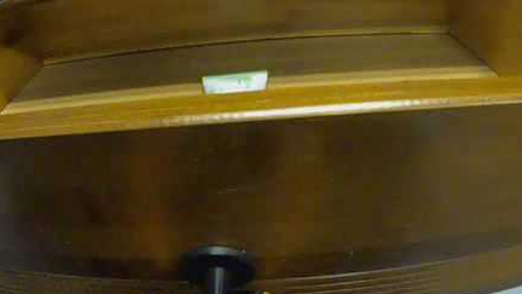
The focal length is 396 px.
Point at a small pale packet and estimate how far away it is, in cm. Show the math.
Position in the image: (235, 81)
Edges: (202, 86), (267, 79)
Span in pixels = √((267 - 202)² + (86 - 79)²) = 65 px
Real span ≈ 5.2 cm
Depth = focal length · real span / span in pixels = 396 · 5.2 / 65 = 31.7 cm
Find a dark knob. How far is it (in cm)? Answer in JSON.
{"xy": [218, 273], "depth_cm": 13.1}
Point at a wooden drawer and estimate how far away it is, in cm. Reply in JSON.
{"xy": [256, 175], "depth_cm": 11.7}
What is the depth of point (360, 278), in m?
0.140
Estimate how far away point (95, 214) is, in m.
0.129
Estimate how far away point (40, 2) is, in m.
0.289
